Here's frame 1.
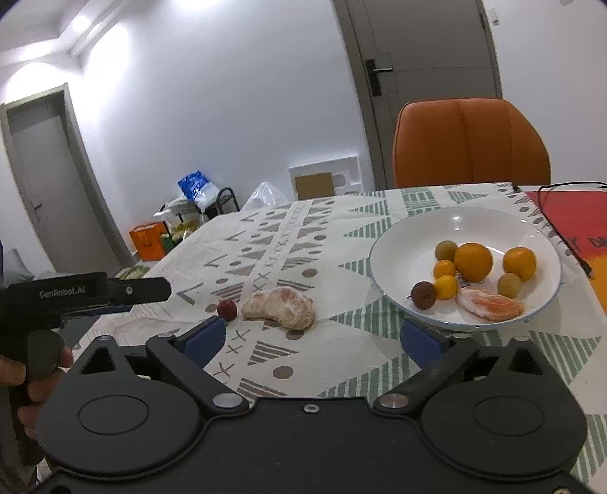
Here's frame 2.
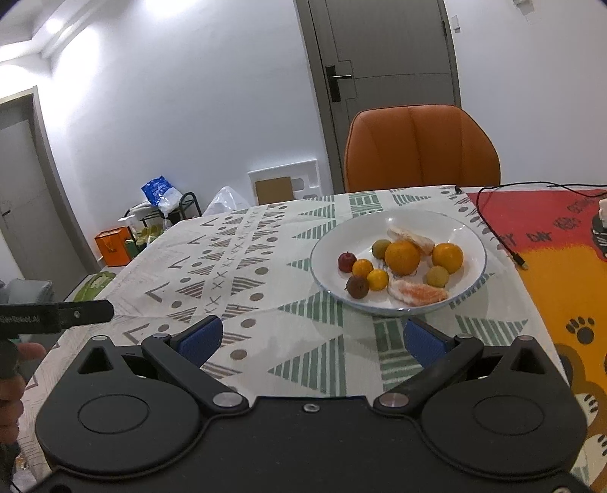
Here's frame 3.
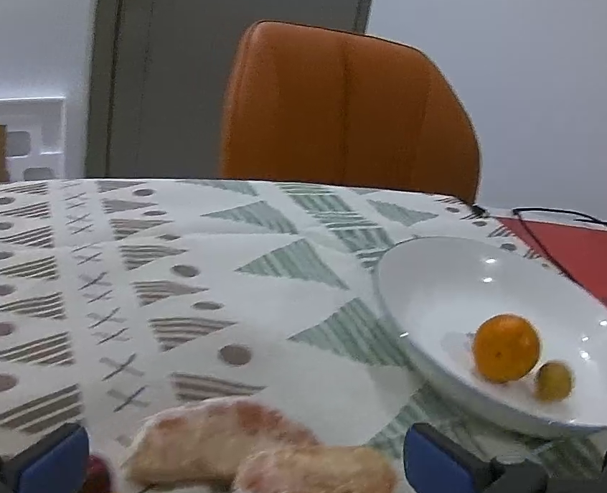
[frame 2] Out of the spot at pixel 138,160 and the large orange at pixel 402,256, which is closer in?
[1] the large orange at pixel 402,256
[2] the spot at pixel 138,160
[1]

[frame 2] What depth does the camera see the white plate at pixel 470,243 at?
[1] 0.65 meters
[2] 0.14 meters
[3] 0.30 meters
[3]

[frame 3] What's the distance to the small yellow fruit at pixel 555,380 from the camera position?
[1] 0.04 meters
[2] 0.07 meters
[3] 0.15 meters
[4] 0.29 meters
[4]

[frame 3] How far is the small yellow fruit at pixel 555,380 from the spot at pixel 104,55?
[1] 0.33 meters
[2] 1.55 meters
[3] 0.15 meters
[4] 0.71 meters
[2]

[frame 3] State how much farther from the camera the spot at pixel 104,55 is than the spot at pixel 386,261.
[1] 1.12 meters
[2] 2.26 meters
[1]

